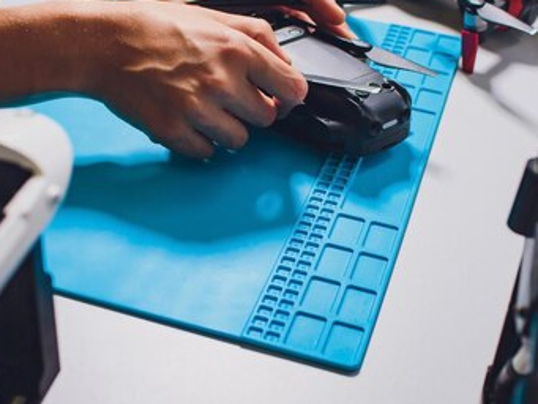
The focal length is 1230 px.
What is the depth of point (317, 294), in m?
0.688
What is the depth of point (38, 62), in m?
0.754
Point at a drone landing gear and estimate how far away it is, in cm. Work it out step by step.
Position in the image: (469, 40)
Edge pixels: (469, 71), (470, 11)
Size in pixels = sqrt((470 - 469)**2 + (71 - 11)**2) = 60 px
True size ~ 4.2 cm
Distance = focal length * true size / size in pixels = 1230 * 4.2 / 60 = 86.1 cm
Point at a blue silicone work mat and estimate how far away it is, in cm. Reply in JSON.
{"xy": [234, 223], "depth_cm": 72.5}
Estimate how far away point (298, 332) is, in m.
0.667
